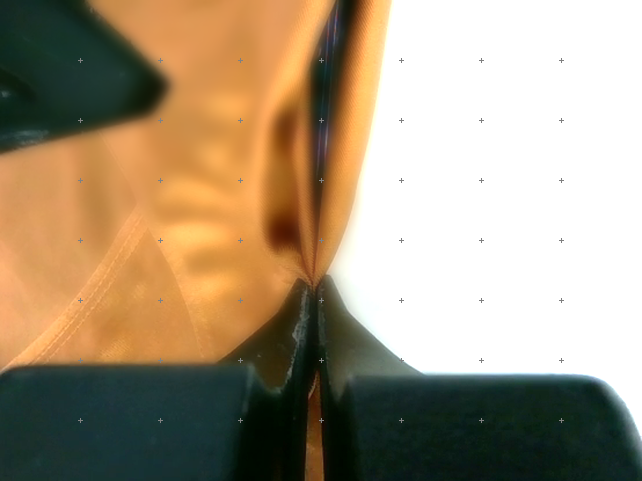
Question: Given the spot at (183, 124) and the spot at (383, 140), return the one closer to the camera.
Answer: The spot at (383, 140)

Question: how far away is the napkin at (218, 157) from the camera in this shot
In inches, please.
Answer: 7.0 inches

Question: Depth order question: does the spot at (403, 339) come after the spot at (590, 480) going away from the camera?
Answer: Yep

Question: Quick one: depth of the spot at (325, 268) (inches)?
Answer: 5.9 inches

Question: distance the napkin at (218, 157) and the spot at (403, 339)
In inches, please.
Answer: 3.8 inches

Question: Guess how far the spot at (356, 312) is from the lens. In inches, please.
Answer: 6.3 inches

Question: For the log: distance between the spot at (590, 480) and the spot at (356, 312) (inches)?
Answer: 5.2 inches

